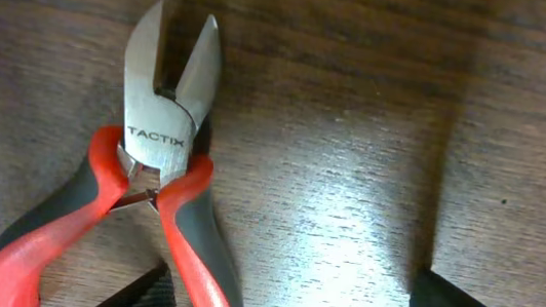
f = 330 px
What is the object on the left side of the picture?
A pair of cutting pliers
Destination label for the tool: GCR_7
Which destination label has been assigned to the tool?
GCR_7
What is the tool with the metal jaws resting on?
The tool is resting on a brown wooden surface.
what's the real distance pixel (535,264) to the point at pixel (375,132)
6.5 cm.
Is pixel (430,36) farther from the camera than pixel (119,219), or is it the other way around?
Pixel (119,219).
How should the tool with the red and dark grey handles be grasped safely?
By the handles, avoiding the blades
Compared to pixel (306,77), how much farther from the lens is pixel (535,264)?
2.3 cm.
